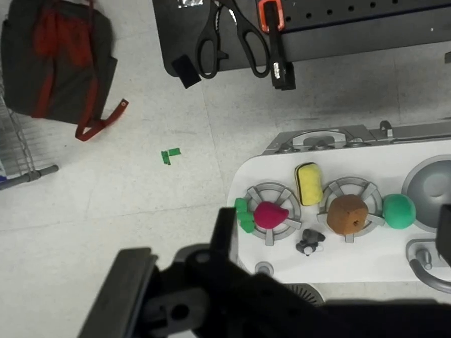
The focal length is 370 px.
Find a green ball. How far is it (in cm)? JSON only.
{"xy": [399, 209], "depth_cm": 71.9}
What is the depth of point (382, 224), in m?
0.766
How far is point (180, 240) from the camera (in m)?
1.399
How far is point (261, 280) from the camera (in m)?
0.097
